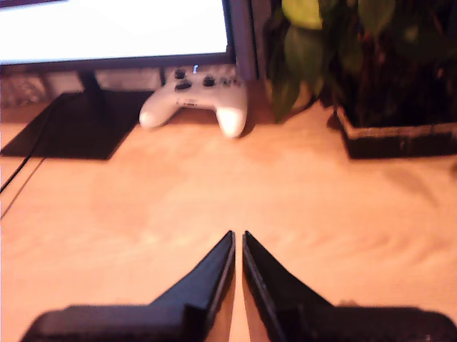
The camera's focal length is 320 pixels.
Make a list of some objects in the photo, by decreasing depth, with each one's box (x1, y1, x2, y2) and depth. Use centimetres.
1. white game controller: [139, 66, 248, 138], 43.1 cm
2. green potted plant: [264, 0, 457, 157], 36.9 cm
3. black computer monitor: [0, 0, 255, 159], 35.6 cm

